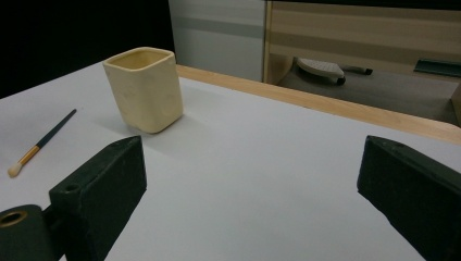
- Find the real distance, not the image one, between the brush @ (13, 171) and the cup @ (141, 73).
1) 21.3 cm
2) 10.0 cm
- 1
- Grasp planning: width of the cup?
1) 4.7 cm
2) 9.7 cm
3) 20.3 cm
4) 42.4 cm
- 2
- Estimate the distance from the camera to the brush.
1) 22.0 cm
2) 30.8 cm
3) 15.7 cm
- 2
